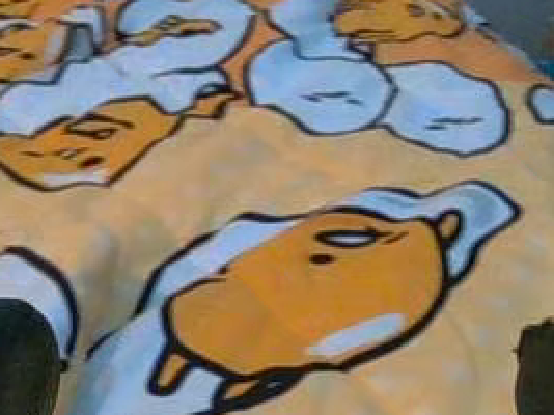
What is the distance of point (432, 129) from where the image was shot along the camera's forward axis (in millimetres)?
537

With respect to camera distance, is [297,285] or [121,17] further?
[121,17]

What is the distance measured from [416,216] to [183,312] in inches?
5.36

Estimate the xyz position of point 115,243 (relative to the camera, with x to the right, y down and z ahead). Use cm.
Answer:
(-7.2, 1.7, 37.5)

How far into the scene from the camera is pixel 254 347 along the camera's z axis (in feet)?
1.17

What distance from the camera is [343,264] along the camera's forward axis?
405mm

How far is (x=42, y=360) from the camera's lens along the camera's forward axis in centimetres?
9.8

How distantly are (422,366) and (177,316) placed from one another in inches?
4.18

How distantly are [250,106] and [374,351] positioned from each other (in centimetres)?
24.8

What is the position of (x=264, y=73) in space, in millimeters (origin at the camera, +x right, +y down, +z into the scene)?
(-9, -92, 604)

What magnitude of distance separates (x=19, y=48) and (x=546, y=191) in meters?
0.42

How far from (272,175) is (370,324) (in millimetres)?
140

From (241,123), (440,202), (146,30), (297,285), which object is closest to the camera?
(297,285)

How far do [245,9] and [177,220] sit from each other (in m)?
0.33

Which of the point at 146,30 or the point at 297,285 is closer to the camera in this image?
the point at 297,285

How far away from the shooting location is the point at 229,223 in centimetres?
44.2

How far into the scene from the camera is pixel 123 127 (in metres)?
0.55

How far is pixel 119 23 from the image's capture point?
0.72 m

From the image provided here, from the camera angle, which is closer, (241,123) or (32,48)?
(241,123)

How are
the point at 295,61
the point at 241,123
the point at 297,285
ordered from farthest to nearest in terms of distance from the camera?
1. the point at 295,61
2. the point at 241,123
3. the point at 297,285

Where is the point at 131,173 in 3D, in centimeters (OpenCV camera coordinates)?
(-8.4, -1.9, 49.1)

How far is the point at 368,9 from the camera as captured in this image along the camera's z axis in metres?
0.73

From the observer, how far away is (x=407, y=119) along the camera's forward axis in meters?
0.55
